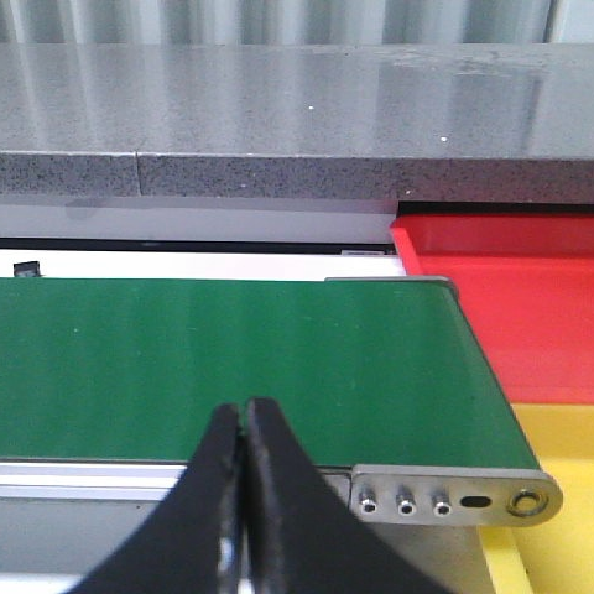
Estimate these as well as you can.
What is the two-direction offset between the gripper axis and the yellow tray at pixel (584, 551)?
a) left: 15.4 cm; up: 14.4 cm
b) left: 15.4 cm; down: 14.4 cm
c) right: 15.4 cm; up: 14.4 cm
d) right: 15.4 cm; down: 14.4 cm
d)
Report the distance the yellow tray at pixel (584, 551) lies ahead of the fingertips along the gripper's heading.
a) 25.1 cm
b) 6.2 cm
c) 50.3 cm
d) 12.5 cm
d)
